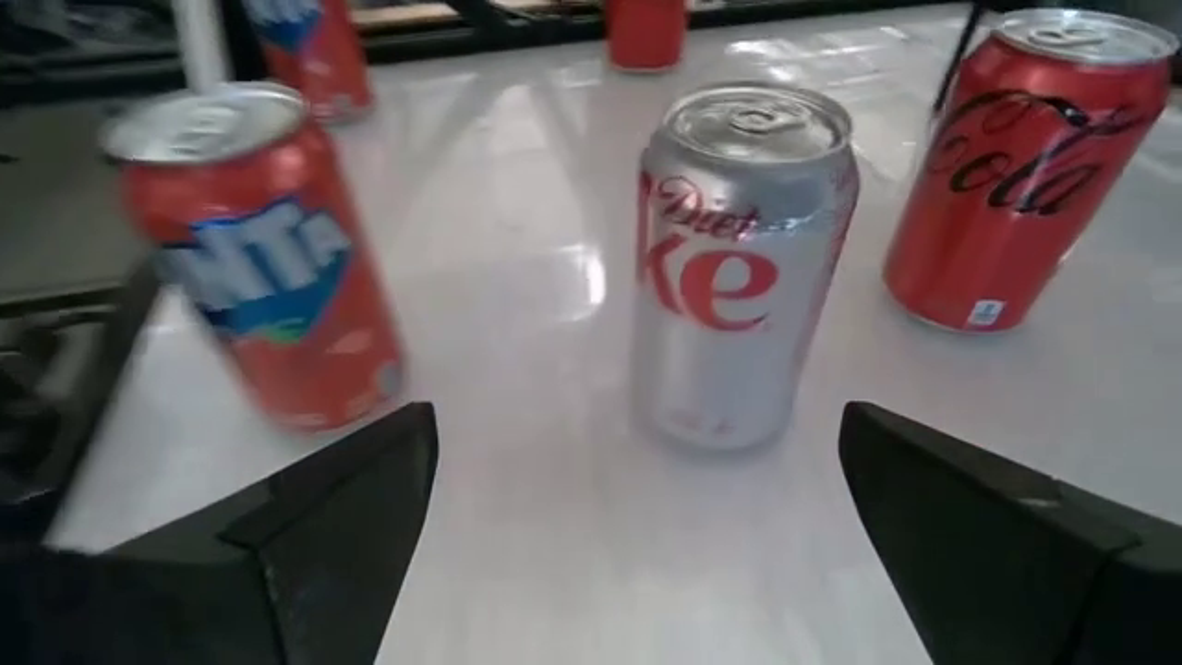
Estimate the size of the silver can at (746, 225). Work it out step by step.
True span ≈ 12.9 cm
Edge pixels: (733, 447), (755, 84)
Span in the image = √((755 - 733)² + (447 - 84)²) = 364 px
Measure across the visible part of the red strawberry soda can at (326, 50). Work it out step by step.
True span ≈ 6.6 cm
Edge pixels: (270, 69), (358, 40)
Span in the image = √((358 - 270)² + (69 - 40)²) = 93 px
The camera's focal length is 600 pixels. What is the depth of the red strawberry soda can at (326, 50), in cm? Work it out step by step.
Depth = focal length × true span / span in the image = 600 × 6.6 / 93 = 42.6 cm
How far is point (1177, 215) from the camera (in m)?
0.339
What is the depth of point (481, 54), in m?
0.565
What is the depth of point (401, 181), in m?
0.396
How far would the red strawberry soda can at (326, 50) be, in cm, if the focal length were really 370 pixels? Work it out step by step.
Depth = focal length × true span / span in the image = 370 × 6.6 / 93 = 26.3 cm
